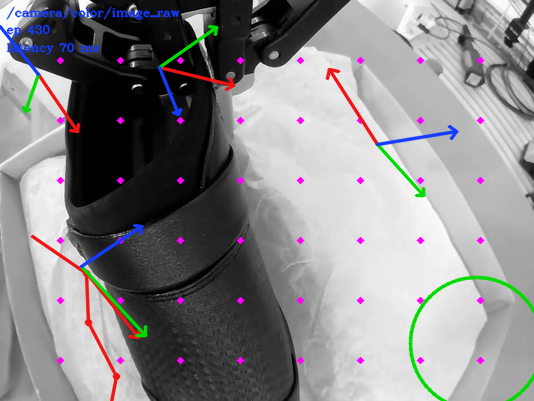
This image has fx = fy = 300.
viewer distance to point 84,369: 163mm.
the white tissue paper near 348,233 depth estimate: 201mm.
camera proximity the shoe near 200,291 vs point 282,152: The shoe near 200,291.
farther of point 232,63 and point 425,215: Point 425,215.
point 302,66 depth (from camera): 274mm.
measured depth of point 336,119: 273mm.
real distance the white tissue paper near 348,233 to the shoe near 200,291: 132mm.
